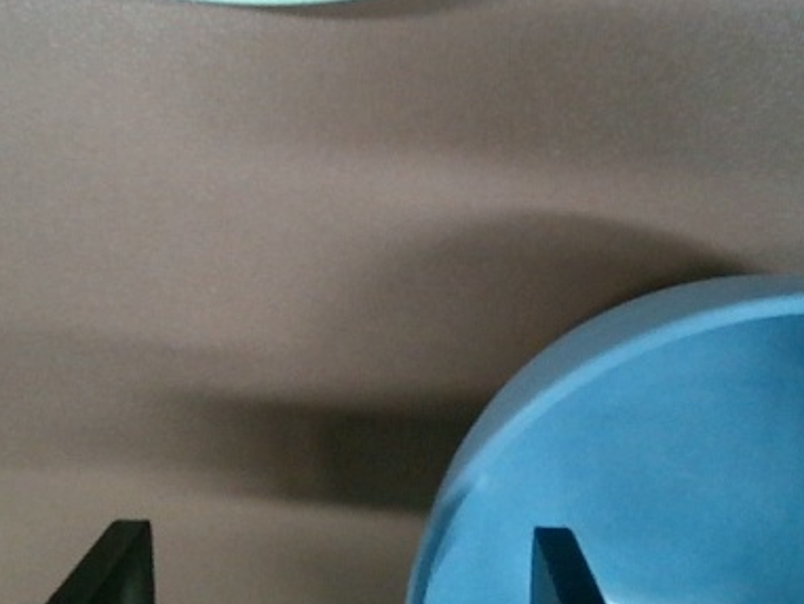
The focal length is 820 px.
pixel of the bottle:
not in frame
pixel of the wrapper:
no wrapper in view
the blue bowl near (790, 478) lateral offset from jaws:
104 mm to the right
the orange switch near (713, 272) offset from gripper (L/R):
no orange switch visible
